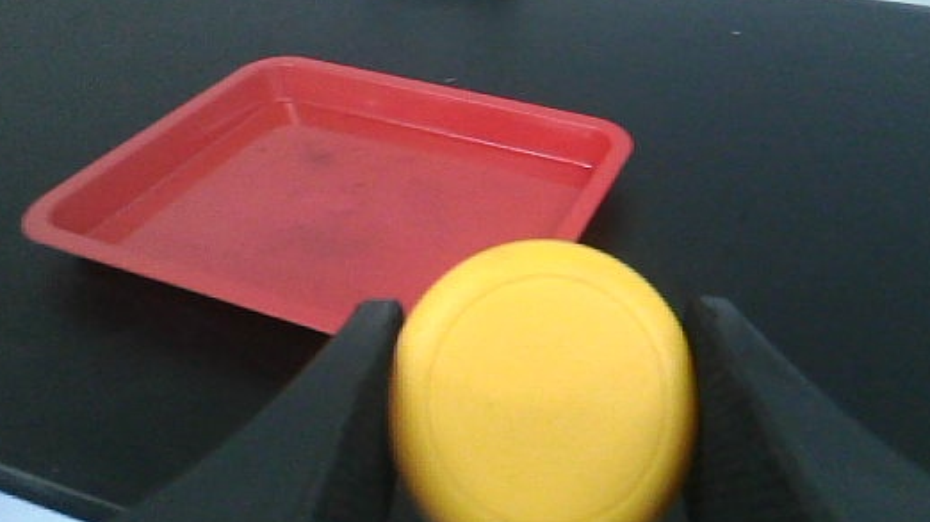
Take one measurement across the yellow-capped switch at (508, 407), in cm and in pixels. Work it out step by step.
Actual size ≈ 3.5 cm
Edge pixels: (391, 407), (695, 407)
Size in pixels = 695 - 391 = 304 px
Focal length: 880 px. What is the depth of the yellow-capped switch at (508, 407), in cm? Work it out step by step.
Depth = focal length × actual size / size in pixels = 880 × 3.5 / 304 = 10.1 cm
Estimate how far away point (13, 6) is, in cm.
90.9
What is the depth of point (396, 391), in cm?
10.3
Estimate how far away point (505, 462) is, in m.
0.079
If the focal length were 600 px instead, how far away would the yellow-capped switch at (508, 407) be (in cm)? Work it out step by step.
Depth = focal length × actual size / size in pixels = 600 × 3.5 / 304 = 6.9 cm
